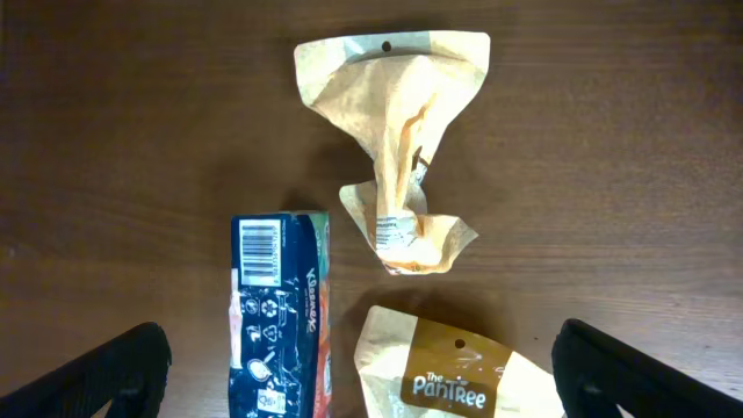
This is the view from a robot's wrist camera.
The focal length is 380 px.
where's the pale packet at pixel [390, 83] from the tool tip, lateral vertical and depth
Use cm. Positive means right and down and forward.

+1.3, -3.5, +21.0

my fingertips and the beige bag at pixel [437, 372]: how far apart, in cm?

20.8

